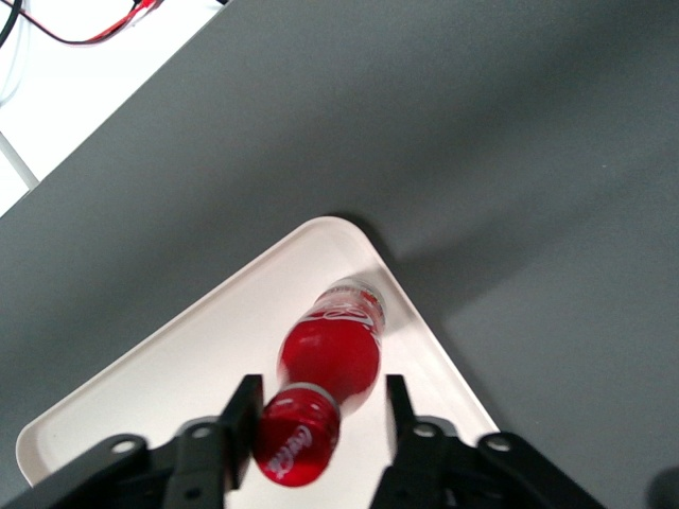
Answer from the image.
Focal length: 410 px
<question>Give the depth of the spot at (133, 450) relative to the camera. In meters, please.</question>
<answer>0.102</answer>
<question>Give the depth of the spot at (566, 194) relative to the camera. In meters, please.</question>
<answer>0.277</answer>
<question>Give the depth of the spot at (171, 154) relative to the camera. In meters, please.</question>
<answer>0.315</answer>
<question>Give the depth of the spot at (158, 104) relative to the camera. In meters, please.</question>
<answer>0.312</answer>
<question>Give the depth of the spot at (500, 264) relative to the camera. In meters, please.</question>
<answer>0.288</answer>
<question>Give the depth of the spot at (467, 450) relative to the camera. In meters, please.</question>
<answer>0.103</answer>
